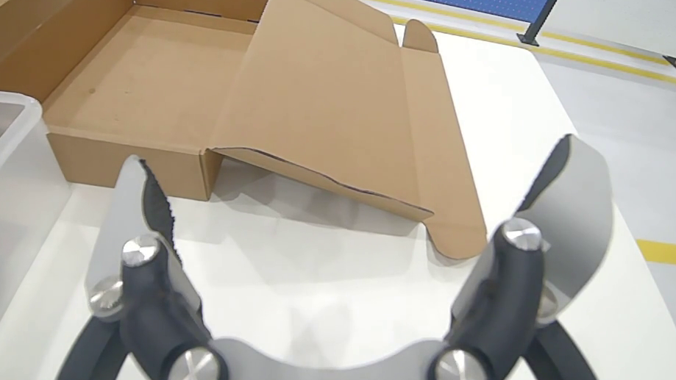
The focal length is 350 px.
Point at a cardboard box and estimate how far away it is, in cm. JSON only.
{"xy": [160, 65], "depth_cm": 42.7}
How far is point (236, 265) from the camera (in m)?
0.281
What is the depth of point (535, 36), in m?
2.479
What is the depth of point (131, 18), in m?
0.486
